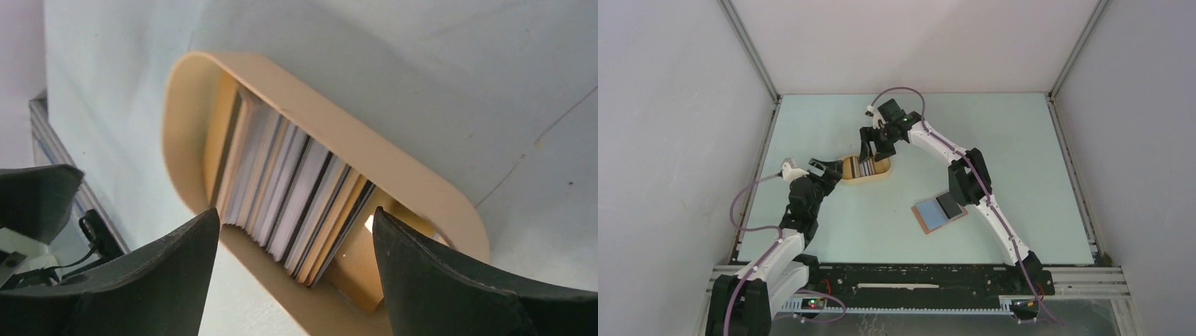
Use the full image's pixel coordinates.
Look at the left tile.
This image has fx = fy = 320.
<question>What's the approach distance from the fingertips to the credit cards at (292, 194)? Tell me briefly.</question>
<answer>Approx. 1.4 cm.</answer>
